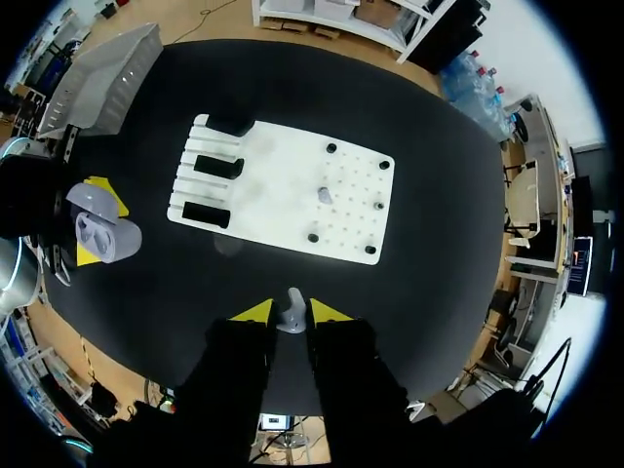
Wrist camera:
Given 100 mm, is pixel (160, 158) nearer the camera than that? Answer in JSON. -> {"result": false}
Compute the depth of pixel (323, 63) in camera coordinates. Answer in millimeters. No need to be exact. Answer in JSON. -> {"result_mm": 263}
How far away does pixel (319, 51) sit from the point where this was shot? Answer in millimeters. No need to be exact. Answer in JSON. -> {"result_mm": 262}
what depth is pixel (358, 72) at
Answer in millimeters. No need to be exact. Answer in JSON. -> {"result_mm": 269}
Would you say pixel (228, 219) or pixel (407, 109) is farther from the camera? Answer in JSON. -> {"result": "pixel (407, 109)"}
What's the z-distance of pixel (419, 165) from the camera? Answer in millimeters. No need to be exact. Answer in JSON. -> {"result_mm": 281}
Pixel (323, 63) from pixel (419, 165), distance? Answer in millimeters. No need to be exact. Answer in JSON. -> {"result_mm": 232}
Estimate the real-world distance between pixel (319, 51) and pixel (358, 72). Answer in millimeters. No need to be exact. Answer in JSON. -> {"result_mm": 80}
